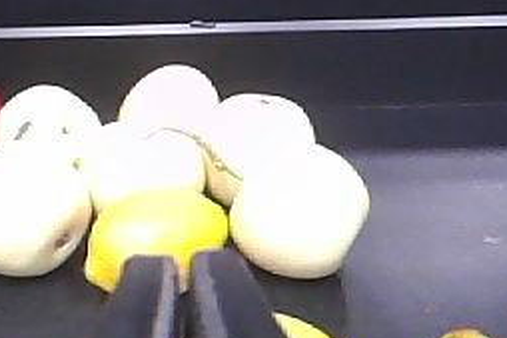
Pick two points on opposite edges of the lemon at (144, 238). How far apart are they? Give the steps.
Physical size ≈ 8.3 cm
Endpoints: (87, 240), (227, 236)
Size in the image = √((227 - 87)² + (240 - 236)²) = 140 px
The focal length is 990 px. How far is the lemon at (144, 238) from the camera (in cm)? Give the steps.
Depth = focal length · physical size / size in the image = 990 · 8.3 / 140 = 58.7 cm
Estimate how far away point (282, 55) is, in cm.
81.9
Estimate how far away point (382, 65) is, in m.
0.820
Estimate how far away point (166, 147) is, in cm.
64.1
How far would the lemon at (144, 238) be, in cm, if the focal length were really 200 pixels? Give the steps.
Depth = focal length · physical size / size in the image = 200 · 8.3 / 140 = 11.9 cm
